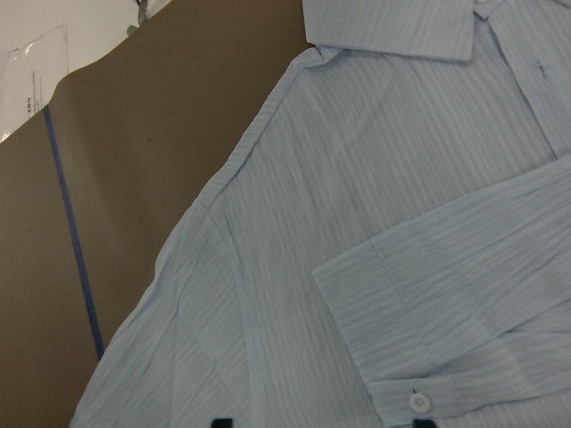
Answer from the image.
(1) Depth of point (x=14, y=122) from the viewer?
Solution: Approx. 0.66 m
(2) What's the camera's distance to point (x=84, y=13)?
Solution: Approx. 0.62 m
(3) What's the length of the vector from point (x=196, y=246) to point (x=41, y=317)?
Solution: Approx. 0.21 m
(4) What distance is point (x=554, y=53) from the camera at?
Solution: Approx. 0.25 m
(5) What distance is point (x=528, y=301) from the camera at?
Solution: Approx. 0.24 m
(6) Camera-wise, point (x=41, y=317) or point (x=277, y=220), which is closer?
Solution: Point (x=277, y=220)
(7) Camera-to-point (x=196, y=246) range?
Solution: Approx. 0.35 m
